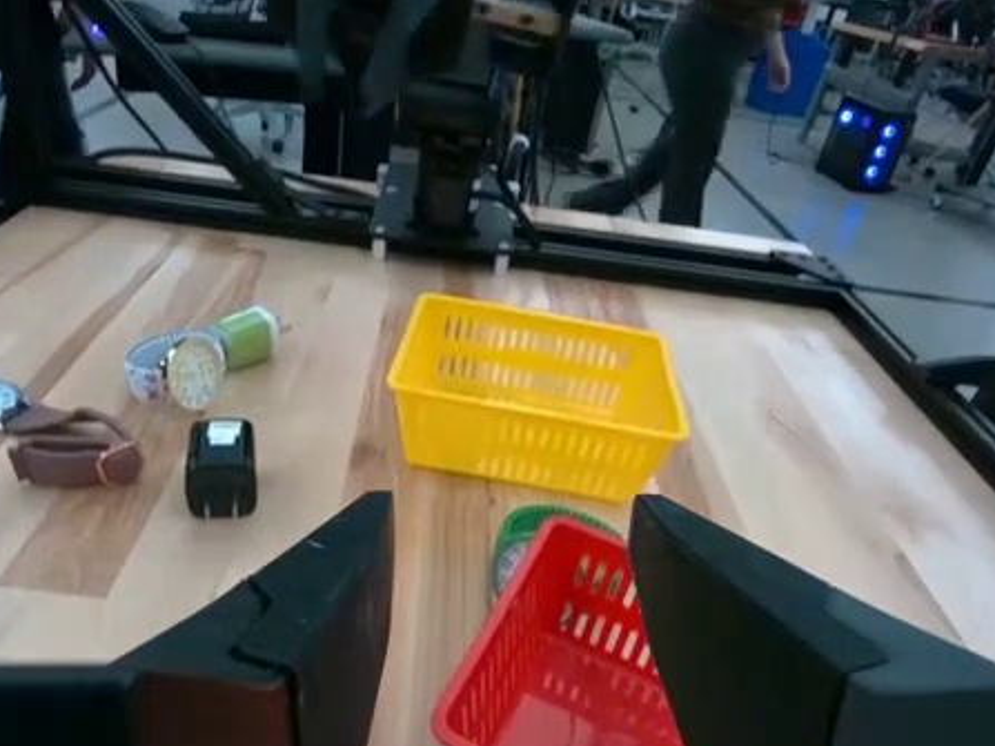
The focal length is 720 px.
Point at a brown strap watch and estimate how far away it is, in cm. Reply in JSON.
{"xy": [72, 453], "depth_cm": 34.1}
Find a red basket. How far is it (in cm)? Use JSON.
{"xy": [550, 722], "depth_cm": 27.6}
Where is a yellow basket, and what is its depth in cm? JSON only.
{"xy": [562, 421], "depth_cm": 36.0}
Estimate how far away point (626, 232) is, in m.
0.725
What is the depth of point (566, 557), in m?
0.294
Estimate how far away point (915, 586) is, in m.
0.371
